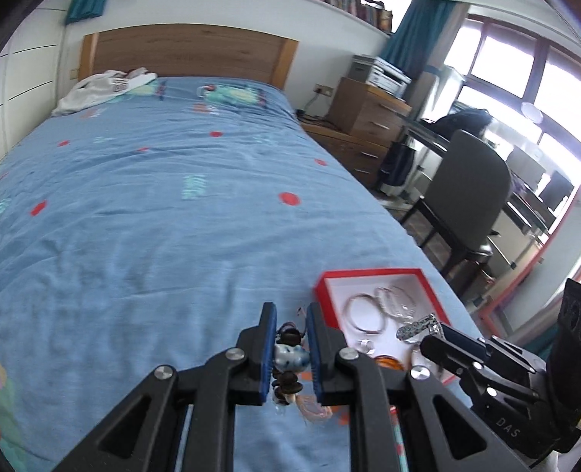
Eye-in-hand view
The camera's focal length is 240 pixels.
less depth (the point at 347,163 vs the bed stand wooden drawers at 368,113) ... bed stand wooden drawers at 368,113
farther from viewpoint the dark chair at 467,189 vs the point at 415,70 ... point at 415,70
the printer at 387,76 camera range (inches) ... 55
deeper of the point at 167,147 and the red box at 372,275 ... point at 167,147
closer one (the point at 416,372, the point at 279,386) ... point at 416,372
